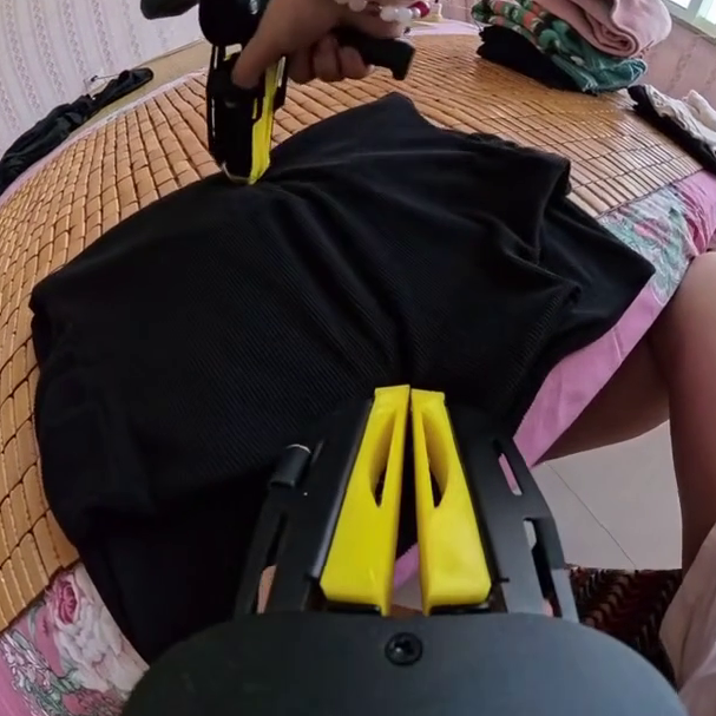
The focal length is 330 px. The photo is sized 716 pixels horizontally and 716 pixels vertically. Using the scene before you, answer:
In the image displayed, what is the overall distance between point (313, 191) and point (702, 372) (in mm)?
325

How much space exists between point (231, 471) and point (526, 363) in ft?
0.492

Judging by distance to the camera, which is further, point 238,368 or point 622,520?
point 622,520

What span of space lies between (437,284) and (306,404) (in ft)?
0.312

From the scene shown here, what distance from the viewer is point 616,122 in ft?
1.176

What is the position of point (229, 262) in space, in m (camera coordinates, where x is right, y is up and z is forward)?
(-0.075, 0.055, 0.184)

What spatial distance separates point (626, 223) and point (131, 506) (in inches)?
16.15

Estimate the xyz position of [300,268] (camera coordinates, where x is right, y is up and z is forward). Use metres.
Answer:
(-0.032, 0.049, 0.180)

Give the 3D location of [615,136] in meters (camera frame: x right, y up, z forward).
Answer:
(0.353, 0.343, 0.328)

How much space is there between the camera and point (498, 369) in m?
0.155

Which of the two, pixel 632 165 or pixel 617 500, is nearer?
pixel 632 165

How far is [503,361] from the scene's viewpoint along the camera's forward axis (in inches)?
6.14

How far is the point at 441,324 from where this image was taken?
16.7 cm

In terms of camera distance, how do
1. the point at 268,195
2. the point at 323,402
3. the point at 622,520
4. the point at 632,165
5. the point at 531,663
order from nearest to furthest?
1. the point at 531,663
2. the point at 323,402
3. the point at 268,195
4. the point at 632,165
5. the point at 622,520

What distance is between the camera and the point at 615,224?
224 millimetres

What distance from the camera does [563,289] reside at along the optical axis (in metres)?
0.172

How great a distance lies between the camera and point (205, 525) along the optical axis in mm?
127

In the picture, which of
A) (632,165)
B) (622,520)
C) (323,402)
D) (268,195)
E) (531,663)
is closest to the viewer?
(531,663)

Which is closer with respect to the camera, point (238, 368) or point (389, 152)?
point (238, 368)

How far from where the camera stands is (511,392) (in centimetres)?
15.3

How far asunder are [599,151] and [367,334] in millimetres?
396

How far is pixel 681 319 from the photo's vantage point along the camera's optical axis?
0.212 metres

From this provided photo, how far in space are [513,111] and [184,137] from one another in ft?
1.362
